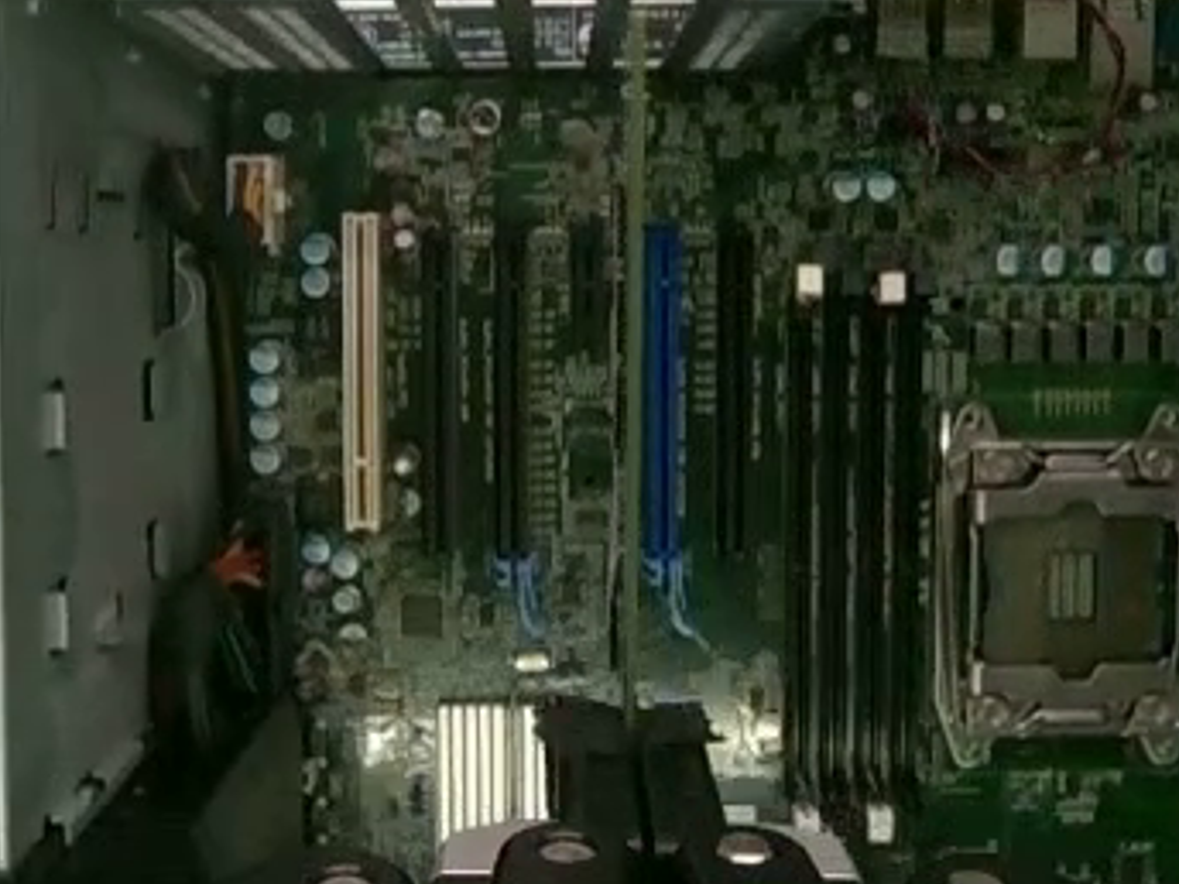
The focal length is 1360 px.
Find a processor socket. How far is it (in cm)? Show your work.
Position in the image: (1077, 628)
Endpoints: (1072, 442), (1077, 736)
Size in pixels = √((1077 − 1072)² + (736 − 442)²) = 294 px
Actual size ≈ 8.3 cm
Depth = focal length × actual size / size in pixels = 1360 × 8.3 / 294 = 38.4 cm
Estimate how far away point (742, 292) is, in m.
0.37
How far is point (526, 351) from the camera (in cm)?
37.2
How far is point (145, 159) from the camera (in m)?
0.31
